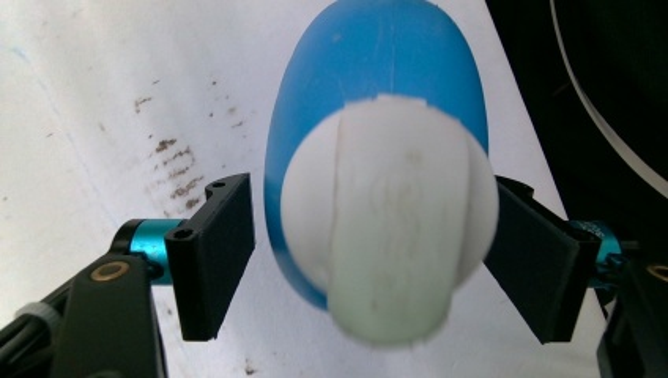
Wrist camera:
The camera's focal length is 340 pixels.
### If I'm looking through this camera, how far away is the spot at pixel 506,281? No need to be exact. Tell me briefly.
Looks like 10 centimeters.

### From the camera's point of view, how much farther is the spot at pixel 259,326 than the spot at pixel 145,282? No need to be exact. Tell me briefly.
It's 19 centimeters farther away.

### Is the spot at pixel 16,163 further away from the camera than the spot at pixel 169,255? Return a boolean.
True

